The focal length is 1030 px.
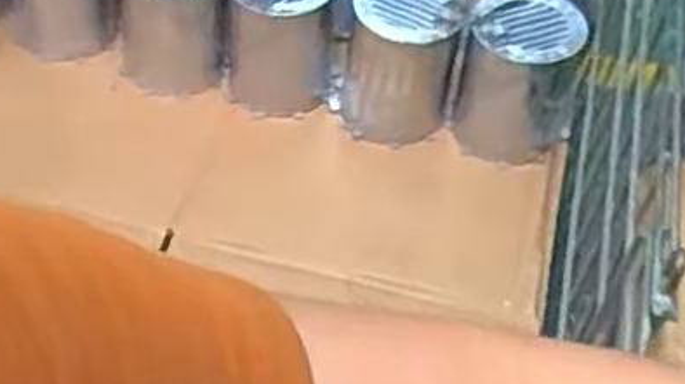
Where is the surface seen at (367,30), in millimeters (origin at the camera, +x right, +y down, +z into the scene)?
(19, -125, 810)

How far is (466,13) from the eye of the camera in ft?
2.658

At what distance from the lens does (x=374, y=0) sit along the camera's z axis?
0.833m

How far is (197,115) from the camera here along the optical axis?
2.908 ft

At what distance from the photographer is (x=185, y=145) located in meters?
0.887

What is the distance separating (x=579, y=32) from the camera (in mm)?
797

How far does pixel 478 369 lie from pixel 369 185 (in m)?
0.557

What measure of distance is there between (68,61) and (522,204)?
0.407 metres

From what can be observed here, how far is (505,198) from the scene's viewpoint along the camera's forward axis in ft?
2.837

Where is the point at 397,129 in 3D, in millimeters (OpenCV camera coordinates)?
(45, -52, 877)

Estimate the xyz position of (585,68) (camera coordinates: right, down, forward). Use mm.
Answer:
(184, -94, 812)

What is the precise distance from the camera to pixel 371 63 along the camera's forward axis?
2.717 feet

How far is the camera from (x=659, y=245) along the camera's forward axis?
1.683 ft

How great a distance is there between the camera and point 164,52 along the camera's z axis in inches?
36.60
